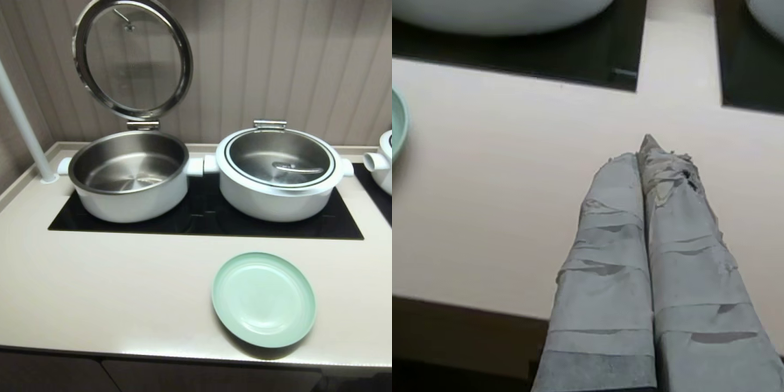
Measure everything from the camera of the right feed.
Which is closer to the camera if you compare the spot at x=426, y=95 and the spot at x=627, y=352? Answer in a sentence. Looking at the spot at x=426, y=95 and the spot at x=627, y=352, the camera sits closer to the spot at x=627, y=352.
What depth would a depth sensor at the camera report for the spot at x=538, y=238? Answer in a sentence. The distance from the camera to the spot at x=538, y=238 comes out to 390 mm.
How far is the spot at x=426, y=95 away from the spot at x=538, y=238? Answer in a sentence. The straight-line distance between the spot at x=426, y=95 and the spot at x=538, y=238 is 194 mm.
Could you estimate how far the spot at x=499, y=67 is from the camera? Answer in a sentence. The camera sees the spot at x=499, y=67 at a depth of 543 mm.
distance from camera to the spot at x=590, y=133? Answer in a sentence. The z-distance from the camera to the spot at x=590, y=133 is 483 mm.
Depth estimate for the spot at x=487, y=350, please. Answer in a sentence. Along the camera's viewing axis, the spot at x=487, y=350 is 380 mm out.
Need depth of the spot at x=679, y=87 from the camera. Answer in a sentence. Along the camera's viewing axis, the spot at x=679, y=87 is 548 mm out.
Any idea how far the spot at x=590, y=133 is from the spot at x=627, y=352? Answer in a sentence. The Euclidean distance from the spot at x=590, y=133 to the spot at x=627, y=352 measures 406 mm.
